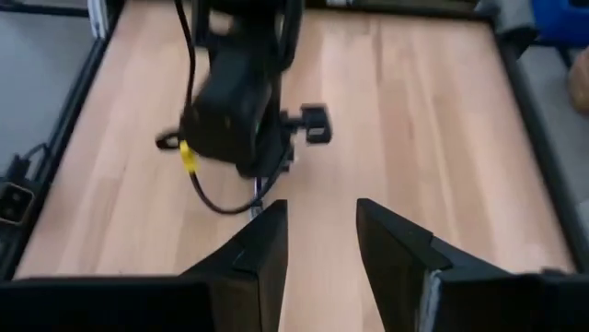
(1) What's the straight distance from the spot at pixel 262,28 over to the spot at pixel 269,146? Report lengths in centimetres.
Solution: 11.6
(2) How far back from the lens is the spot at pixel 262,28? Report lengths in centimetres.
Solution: 23.5
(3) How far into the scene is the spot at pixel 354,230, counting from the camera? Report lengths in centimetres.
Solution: 41.2
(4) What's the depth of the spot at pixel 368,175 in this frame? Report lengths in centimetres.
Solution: 44.8
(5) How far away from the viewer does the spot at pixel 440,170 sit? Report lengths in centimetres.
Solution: 45.8
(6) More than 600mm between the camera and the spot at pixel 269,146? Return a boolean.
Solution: False
